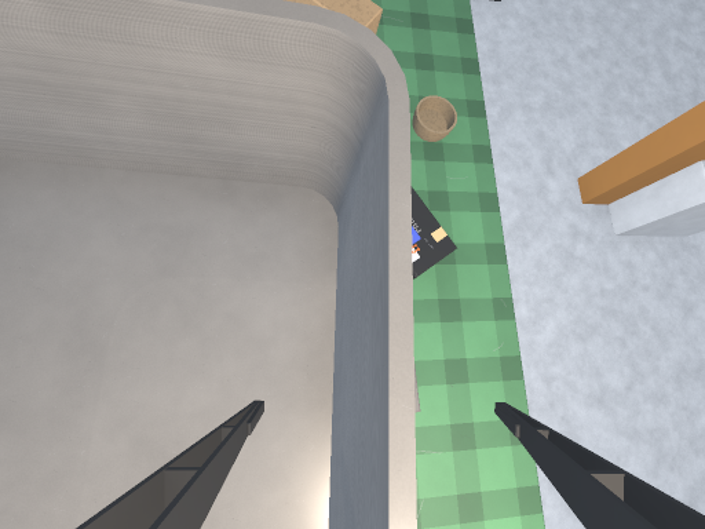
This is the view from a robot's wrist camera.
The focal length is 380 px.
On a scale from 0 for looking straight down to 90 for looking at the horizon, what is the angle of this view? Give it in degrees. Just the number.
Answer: 17
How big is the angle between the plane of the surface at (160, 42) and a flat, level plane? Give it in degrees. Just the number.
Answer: 90
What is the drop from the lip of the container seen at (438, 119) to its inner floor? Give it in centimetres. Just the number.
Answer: 1.3
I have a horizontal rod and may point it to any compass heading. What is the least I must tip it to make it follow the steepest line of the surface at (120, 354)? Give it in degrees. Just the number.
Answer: 0
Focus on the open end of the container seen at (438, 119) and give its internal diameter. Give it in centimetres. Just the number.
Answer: 3.1
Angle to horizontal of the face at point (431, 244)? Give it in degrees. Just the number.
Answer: 0
